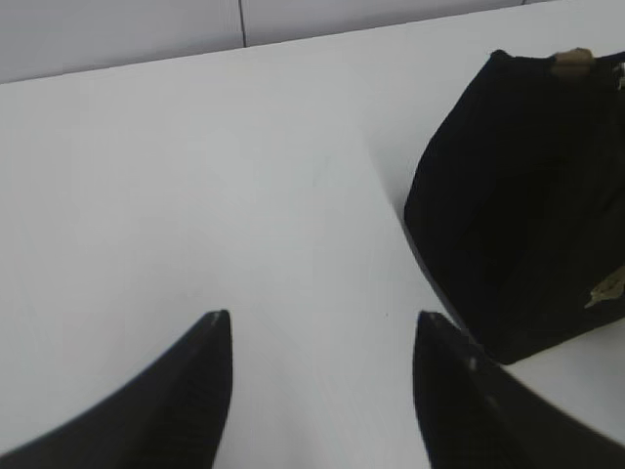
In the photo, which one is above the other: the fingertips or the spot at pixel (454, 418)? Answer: the fingertips
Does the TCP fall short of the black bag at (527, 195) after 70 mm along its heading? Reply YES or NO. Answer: YES
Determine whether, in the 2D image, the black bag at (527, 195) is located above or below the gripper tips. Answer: above
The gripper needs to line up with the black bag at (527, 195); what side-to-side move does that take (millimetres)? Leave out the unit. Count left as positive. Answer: -108
